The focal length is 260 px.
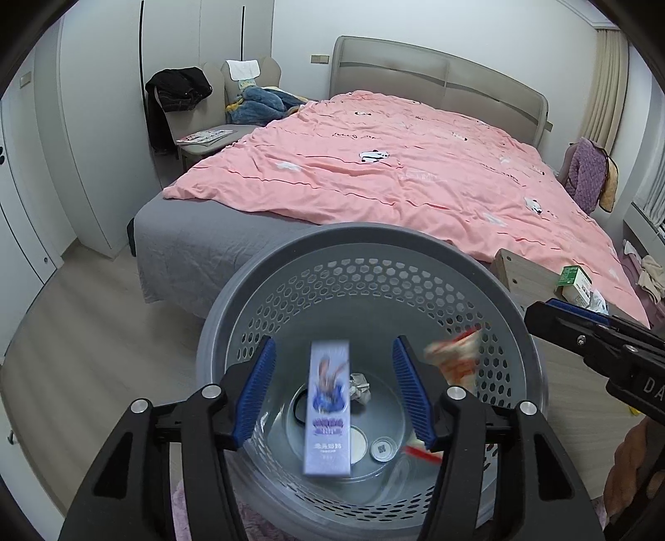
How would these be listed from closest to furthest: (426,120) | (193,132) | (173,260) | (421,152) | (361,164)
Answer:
1. (173,260)
2. (361,164)
3. (421,152)
4. (193,132)
5. (426,120)

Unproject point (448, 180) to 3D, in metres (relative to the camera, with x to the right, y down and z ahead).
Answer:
(0.316, -0.287, 0.617)

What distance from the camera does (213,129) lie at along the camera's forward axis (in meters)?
1.121

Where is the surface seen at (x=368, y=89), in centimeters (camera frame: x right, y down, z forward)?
(27.8, -158.9, 163.1)

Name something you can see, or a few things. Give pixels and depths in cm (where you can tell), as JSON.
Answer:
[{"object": "purple carton", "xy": [328, 410]}, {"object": "crumpled paper wad", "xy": [360, 384], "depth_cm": 32.7}, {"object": "small round lid", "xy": [382, 449]}, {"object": "grey perforated waste basket", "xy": [257, 291], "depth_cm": 19.5}]

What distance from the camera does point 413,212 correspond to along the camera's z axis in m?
0.483

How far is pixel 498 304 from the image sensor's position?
0.204 meters

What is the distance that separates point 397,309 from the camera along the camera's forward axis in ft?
0.970

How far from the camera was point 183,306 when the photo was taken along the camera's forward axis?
61.4 centimetres

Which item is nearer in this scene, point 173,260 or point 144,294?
point 173,260

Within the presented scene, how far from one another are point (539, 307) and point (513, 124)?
2.300 m

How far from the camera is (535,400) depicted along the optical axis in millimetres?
135

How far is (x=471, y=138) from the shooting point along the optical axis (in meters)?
1.184

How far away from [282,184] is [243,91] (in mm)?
1087

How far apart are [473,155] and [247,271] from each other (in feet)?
3.604

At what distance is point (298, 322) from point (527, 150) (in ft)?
6.831

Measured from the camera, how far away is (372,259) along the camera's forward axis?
0.847 feet

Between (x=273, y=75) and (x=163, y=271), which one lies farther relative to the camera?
(x=273, y=75)
